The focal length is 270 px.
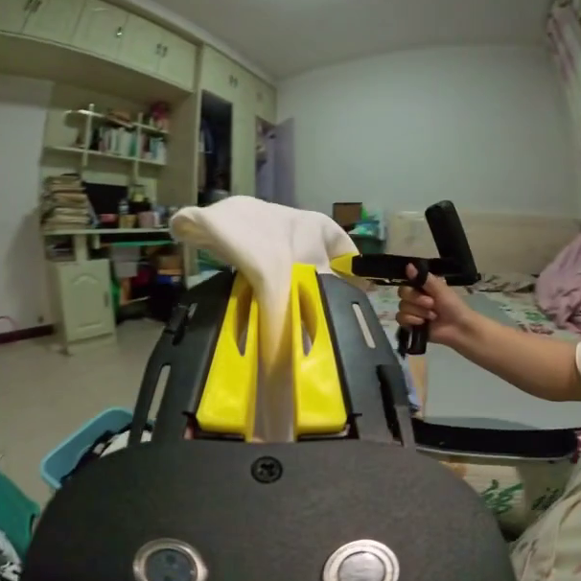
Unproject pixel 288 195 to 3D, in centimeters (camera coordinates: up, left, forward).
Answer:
(140.9, 2.5, 382.2)

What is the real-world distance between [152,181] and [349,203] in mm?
2532

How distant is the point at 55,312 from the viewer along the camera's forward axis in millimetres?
1944

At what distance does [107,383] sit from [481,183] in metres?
4.27

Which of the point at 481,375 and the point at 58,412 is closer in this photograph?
the point at 481,375

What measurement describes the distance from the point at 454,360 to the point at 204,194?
9.371 ft

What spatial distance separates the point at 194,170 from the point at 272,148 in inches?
64.98

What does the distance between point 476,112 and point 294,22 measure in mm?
2489

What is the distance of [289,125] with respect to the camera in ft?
11.74

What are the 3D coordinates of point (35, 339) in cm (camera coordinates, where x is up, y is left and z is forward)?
(-62.5, 269.5, 205.9)

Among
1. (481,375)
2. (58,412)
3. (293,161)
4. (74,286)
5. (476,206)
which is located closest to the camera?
(481,375)

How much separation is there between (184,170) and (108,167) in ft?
2.84

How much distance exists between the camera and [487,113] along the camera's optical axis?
2.29 meters

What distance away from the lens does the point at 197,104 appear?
2445 millimetres

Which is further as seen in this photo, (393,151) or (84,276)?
(393,151)

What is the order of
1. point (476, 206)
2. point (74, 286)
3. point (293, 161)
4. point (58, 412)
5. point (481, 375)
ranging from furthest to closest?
point (293, 161)
point (476, 206)
point (74, 286)
point (58, 412)
point (481, 375)

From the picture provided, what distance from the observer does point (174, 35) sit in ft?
6.54

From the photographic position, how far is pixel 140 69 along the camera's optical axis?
1.84 m

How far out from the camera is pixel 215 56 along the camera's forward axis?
243.0 centimetres

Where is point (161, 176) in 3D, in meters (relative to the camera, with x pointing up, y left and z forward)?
(1.354, 1.561, 2.827)

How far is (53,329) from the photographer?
2.19 m

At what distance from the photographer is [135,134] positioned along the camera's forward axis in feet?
7.72

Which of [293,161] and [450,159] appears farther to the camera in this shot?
[293,161]
